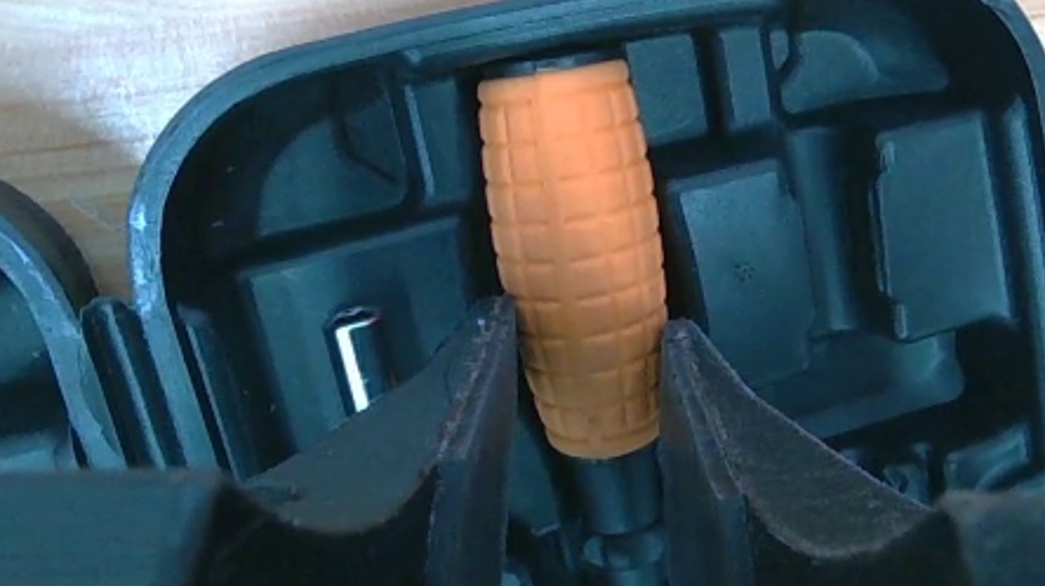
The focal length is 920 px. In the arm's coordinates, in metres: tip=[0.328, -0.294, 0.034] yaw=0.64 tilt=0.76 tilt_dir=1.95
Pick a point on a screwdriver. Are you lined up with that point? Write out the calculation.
Screwdriver: at (573, 262)
Going straight down, the gripper lands at: (588, 334)
Error right in the image ≈ -0.005 m
Error up in the image ≈ 0.015 m
Image right, in the arm's axes = (cos(yaw), sin(yaw)) = (cos(0.64), sin(0.64)) = (0.802, 0.597)
Image up, in the arm's axes = (-sin(yaw), cos(yaw)) = (-0.597, 0.802)
Move = error right * image right + error up * image up = -0.005 * (0.802, 0.597) + 0.015 * (-0.597, 0.802) = (-0.013, 0.009) m
New position = tip + move = (0.328, -0.294) + (-0.013, 0.009) = (0.315, -0.285) m
Length of the move = sqrt((-0.013)^2 + 0.009^2) = 0.016 m
Lined up (within 0.02 m)? 0.016 < 0.02, so yes
